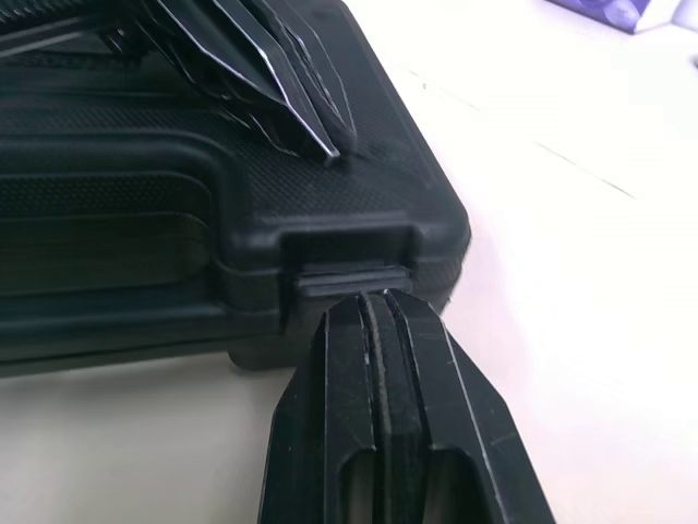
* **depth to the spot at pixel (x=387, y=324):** 7 cm.
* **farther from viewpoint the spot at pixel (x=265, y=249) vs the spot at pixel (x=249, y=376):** The spot at pixel (x=249, y=376).
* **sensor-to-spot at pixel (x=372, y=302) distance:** 8 cm.
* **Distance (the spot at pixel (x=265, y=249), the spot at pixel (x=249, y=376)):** 4 cm.
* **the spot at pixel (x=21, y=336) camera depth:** 9 cm.
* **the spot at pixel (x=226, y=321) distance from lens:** 10 cm.
